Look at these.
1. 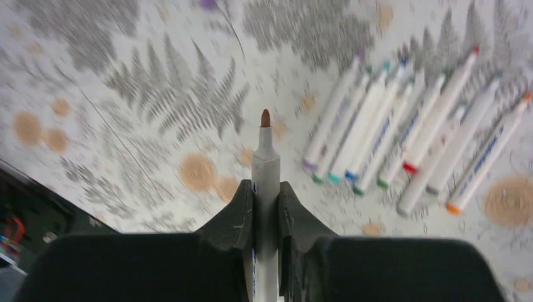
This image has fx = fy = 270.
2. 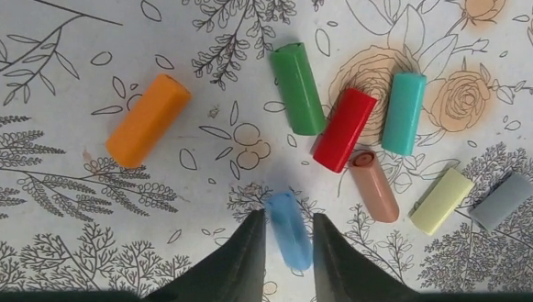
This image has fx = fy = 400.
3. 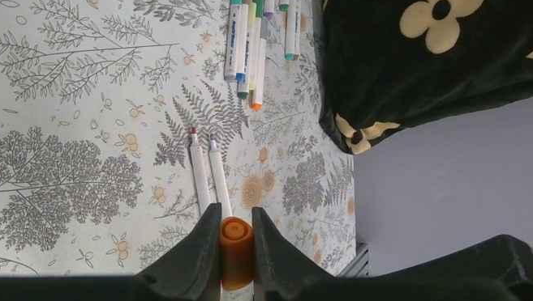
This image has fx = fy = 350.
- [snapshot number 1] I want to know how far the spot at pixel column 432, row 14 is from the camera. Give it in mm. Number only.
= 220
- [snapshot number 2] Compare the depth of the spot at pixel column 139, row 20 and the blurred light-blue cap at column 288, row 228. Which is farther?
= blurred light-blue cap at column 288, row 228
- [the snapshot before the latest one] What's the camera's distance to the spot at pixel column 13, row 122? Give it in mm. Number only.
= 125
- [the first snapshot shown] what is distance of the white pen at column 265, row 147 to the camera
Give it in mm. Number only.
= 120
